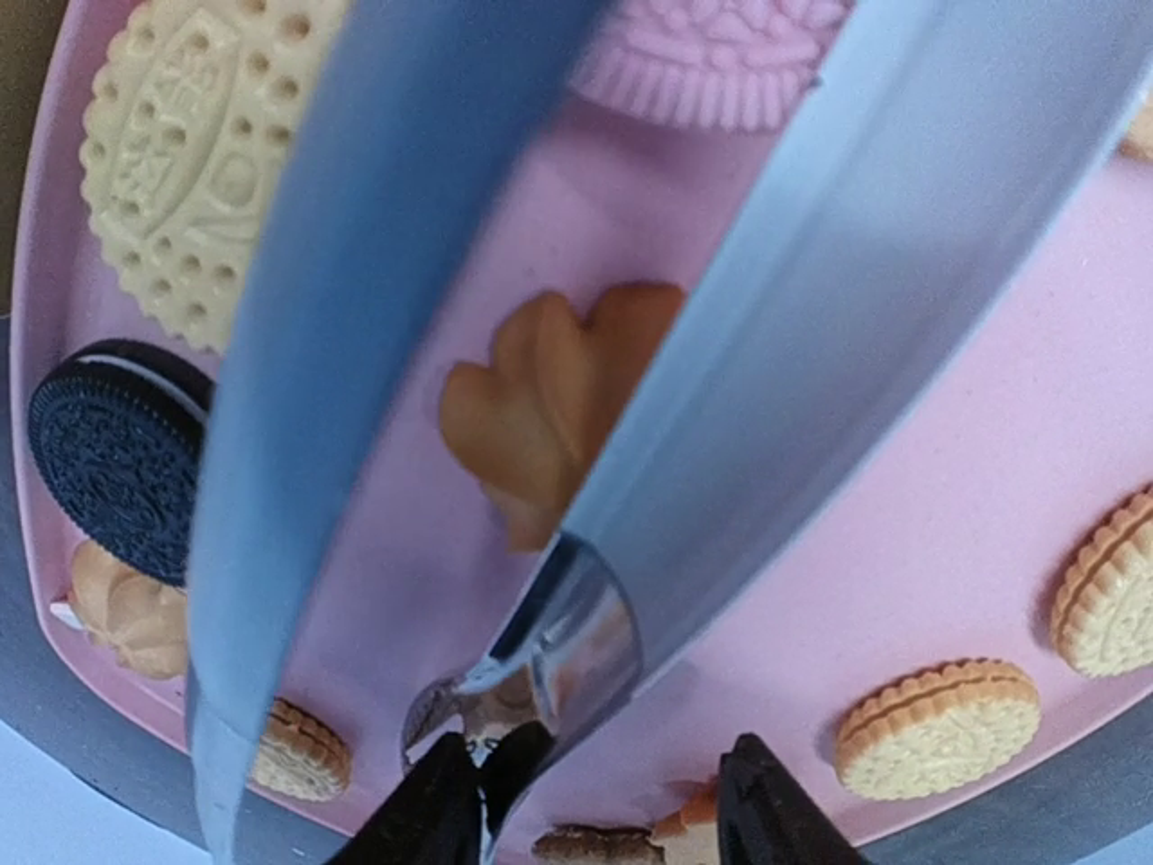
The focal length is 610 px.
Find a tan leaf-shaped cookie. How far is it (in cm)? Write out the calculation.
Position in the image: (541, 408)
Endpoints: (488, 359), (611, 428)
Size in pixels = sqrt((611 - 488)**2 + (428 - 359)**2) = 141 px
True size ~ 1.7 cm
Distance from the camera = focal length * true size / size in pixels = 610 * 1.7 / 141 = 7.4 cm
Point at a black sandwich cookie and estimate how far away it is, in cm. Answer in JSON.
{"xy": [116, 460], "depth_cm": 7.6}
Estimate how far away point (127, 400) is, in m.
0.071
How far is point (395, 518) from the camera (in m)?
0.090
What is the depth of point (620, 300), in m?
0.066
